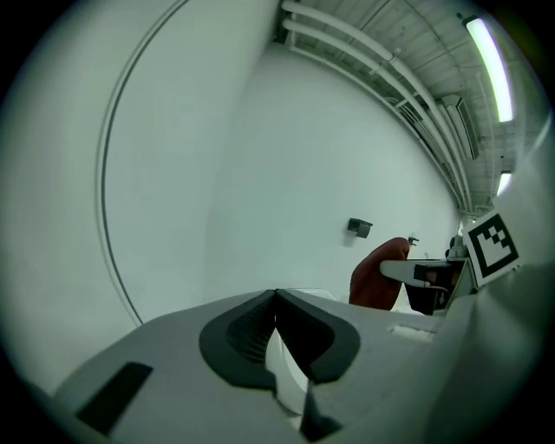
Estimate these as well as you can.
<question>Camera-to-point at (260, 313) range? Reply in plain English.</question>
<answer>Roughly 3.2in from the viewpoint.</answer>
<question>Looking at this photo, what's the depth of the cloth @ (378, 276)? Reply in plain English.</question>
<answer>Approximately 6.6in.</answer>
<question>How far off is the point at (172, 212) from whoever took this picture? Reply in plain English.</question>
<answer>Somewhere near 14.1in.</answer>
<question>The point at (307, 124) — depth? Reply in plain English.</question>
<answer>Maybe 31.7in.</answer>
<question>I need to know which is nearer the camera, the point at (177, 163) or the point at (272, 213). Reply in plain English.</question>
<answer>The point at (177, 163) sits closer.</answer>
<question>What's the depth of the point at (162, 260) in this frame? Reply in plain English.</question>
<answer>13.1in, roughly.</answer>
